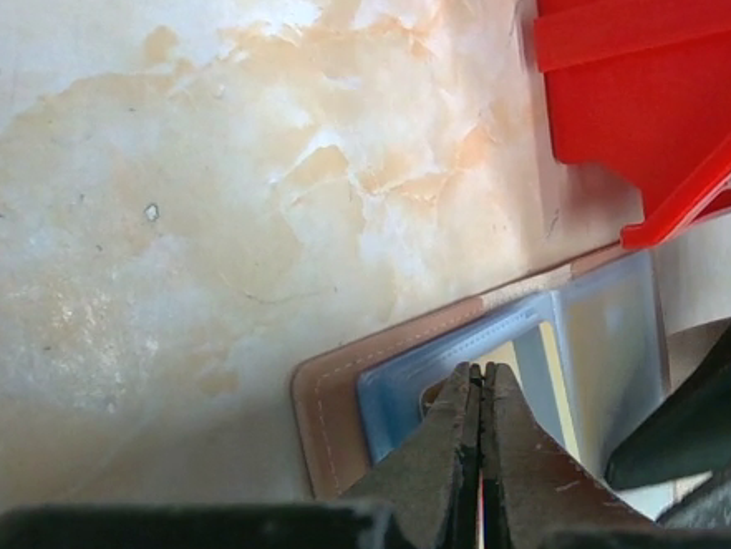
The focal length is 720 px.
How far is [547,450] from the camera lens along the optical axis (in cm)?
9.5

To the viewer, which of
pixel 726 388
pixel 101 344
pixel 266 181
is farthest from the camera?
pixel 726 388

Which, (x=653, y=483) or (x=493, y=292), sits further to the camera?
(x=653, y=483)

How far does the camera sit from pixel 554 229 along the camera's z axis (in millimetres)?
200

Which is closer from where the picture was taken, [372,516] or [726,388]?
[372,516]

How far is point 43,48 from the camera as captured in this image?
107mm

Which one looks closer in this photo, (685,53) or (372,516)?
(372,516)

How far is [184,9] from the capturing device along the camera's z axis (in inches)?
4.80

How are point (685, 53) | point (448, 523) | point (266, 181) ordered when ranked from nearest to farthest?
point (448, 523)
point (266, 181)
point (685, 53)

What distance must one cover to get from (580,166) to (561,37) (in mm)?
42

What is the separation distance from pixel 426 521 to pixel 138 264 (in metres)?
0.065

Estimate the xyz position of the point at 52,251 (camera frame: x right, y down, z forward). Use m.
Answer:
(-0.043, -0.003, 0.107)

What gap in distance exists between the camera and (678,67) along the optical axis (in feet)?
0.538

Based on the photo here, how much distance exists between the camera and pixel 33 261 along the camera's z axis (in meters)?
0.105

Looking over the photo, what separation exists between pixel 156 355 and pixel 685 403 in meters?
0.154

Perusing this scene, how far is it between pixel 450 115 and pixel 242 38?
0.057m

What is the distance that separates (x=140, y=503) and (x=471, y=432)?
0.169 feet

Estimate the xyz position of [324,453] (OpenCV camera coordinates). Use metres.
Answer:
(-0.007, 0.034, 0.139)

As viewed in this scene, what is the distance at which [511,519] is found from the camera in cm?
7.0

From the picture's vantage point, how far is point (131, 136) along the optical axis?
0.378ft

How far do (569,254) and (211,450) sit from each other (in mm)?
124

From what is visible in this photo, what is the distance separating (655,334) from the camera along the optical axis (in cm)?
24.7

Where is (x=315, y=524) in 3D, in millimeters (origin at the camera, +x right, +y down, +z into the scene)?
(-2, 11, 33)
